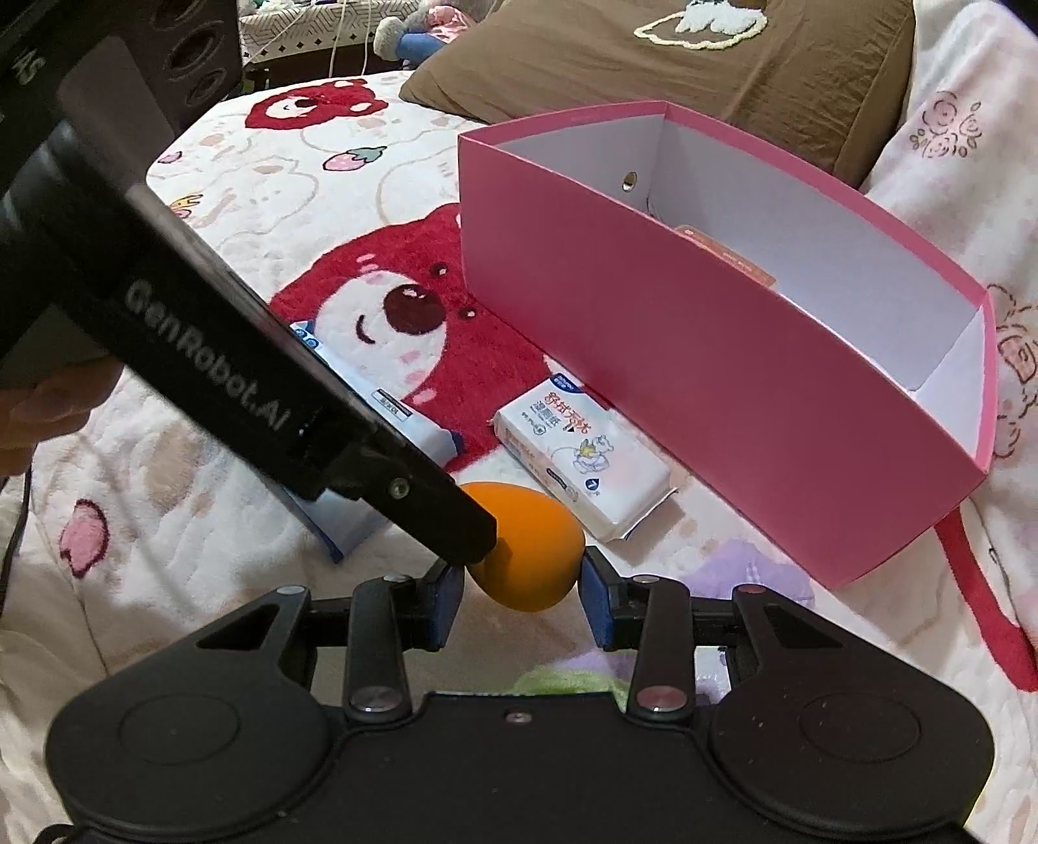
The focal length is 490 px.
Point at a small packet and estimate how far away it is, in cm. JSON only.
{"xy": [567, 441], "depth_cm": 21.7}
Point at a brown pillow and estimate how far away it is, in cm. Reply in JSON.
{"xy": [798, 95], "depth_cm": 26.2}
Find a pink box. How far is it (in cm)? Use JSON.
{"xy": [830, 400], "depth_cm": 14.7}
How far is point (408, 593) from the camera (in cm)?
10.4
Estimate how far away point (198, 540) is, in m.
0.182
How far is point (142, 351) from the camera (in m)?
0.054
